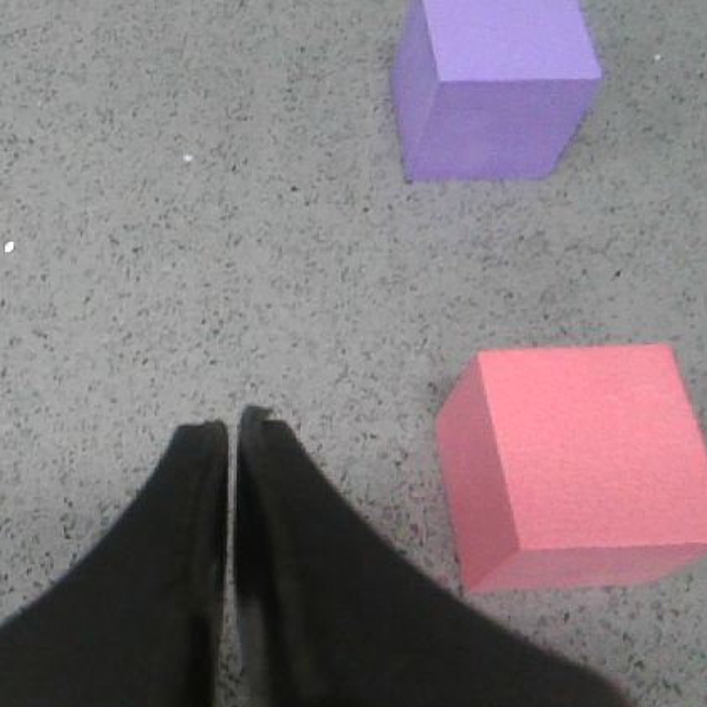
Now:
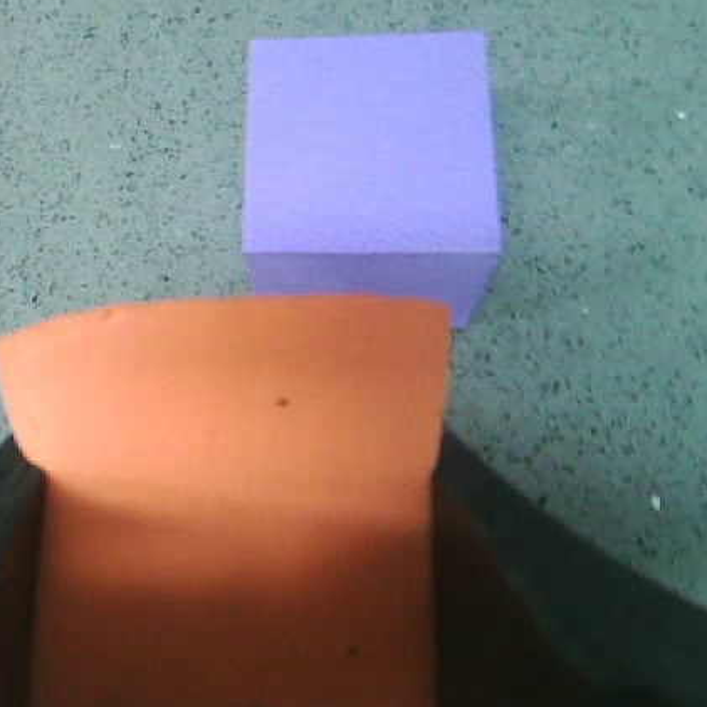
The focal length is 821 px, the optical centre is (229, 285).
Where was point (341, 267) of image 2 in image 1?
[496, 98]
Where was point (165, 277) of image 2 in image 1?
[330, 154]
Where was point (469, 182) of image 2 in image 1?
[573, 43]
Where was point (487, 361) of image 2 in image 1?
[565, 196]
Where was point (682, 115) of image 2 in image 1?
[657, 56]
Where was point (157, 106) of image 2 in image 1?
[301, 51]
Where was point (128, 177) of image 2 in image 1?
[289, 94]
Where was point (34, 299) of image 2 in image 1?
[234, 170]
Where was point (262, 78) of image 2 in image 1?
out of view
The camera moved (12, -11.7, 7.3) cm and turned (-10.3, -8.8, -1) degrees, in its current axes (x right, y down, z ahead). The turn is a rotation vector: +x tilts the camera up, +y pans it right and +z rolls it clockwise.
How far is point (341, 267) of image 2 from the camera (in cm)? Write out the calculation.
Match in image 1: (496, 98)
Lens distortion: small
Without the rotation = (496, 98) rotated by (10.3, 8.8, 1) degrees = (672, -79)
Parallax in y = -79 - 267 = -346 px
Pixels from centre = -79 - 285 = -364 px
Depth = (focal length * move down - pixels from centre * move ahead) / parallax = (821 * (-11.7) - (-364) * 7.3) / (-346) = (-9605.7 - (-2657.2)) / (-346) = -6948.5 / (-346) = 20.1 cm
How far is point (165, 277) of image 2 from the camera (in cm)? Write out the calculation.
Match in image 1: (330, 154)
Lens distortion: small
Without the rotation = (330, 154) rotated by (10.3, 8.8, 1) degrees = (474, -8)
Parallax in x = 474 - 165 = 309 px
Pixels from centre = 474 - 229 = 245 px
Depth = (focal length * move right - pixels from centre * move ahead) / parallax = (821 * 12 - 245 * 7.3) / 309 = (9852 - 1788.5) / 309 = 8063.5 / 309 = 26.1 cm
